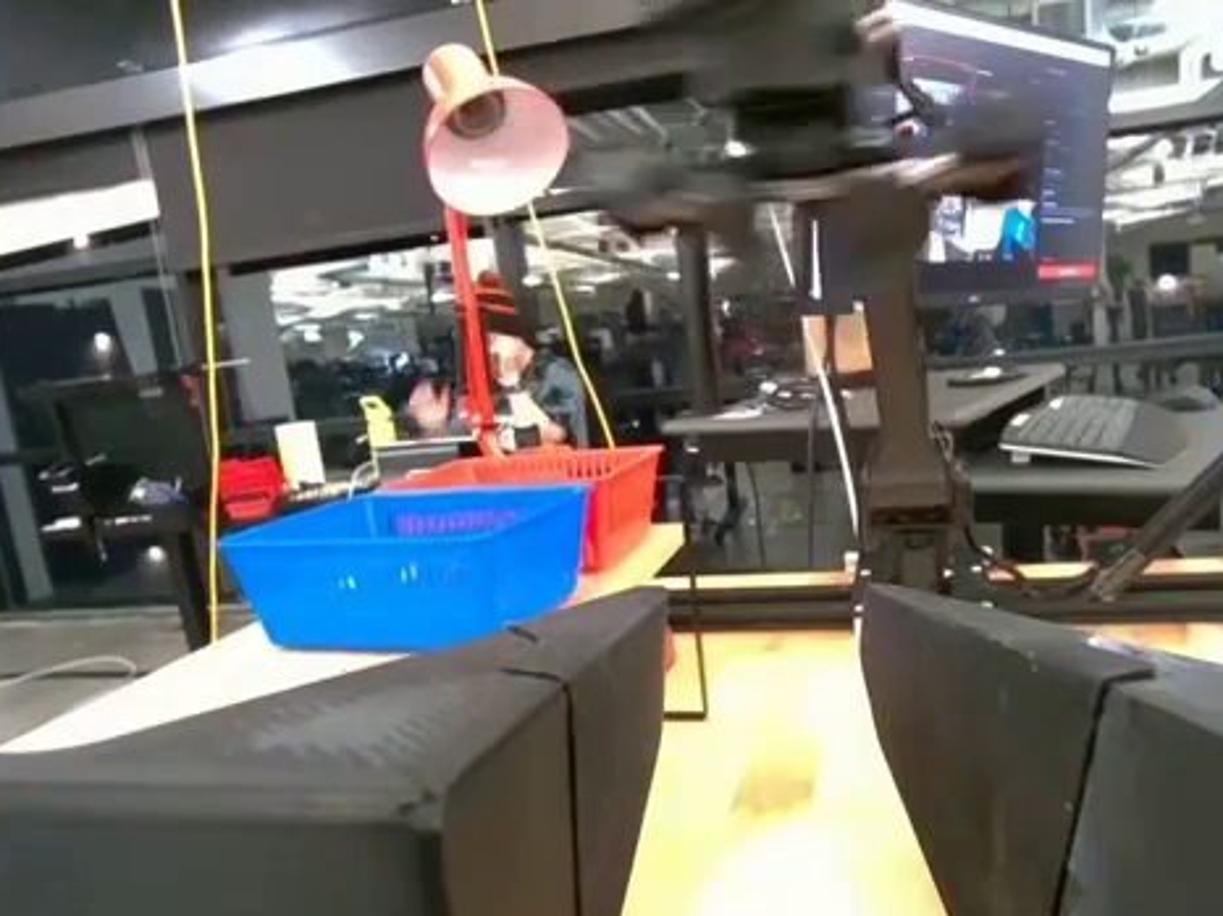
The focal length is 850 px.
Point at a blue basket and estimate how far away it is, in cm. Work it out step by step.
Position in the image: (394, 568)
Endpoints: (239, 581), (579, 561)
Span in pixels = √((579 − 239)² + (581 − 561)²) = 341 px
Actual span ≈ 17.3 cm
Depth = focal length × actual span / span in pixels = 850 × 17.3 / 341 = 43.1 cm
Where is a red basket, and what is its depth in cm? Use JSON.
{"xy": [620, 471], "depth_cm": 54.2}
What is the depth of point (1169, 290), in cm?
333.1
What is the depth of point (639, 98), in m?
3.59
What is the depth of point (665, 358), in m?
3.52
